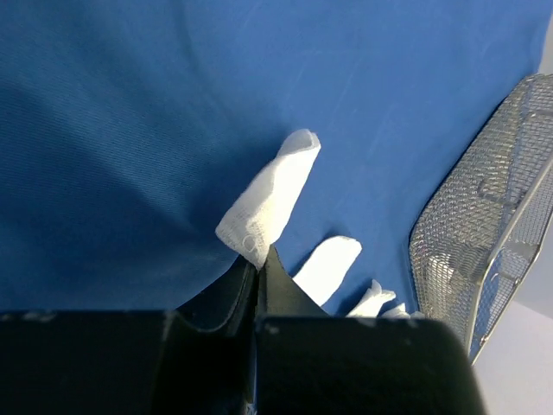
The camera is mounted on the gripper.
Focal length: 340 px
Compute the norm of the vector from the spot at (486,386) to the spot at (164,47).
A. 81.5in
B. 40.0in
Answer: B
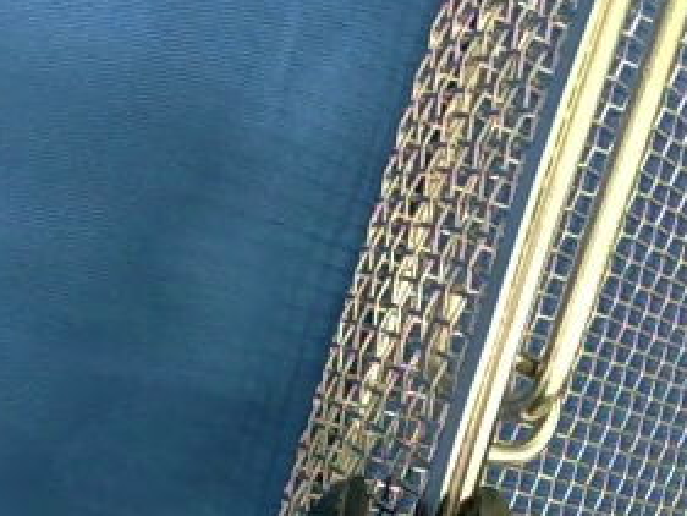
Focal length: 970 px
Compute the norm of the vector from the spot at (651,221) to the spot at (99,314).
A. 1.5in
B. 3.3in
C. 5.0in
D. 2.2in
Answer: C
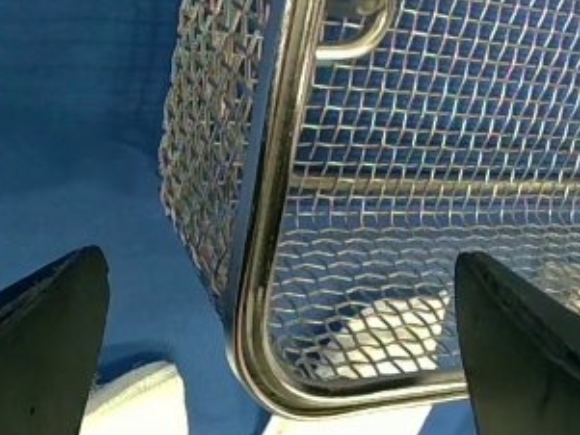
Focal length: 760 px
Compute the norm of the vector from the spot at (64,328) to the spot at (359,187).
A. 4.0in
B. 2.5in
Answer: A
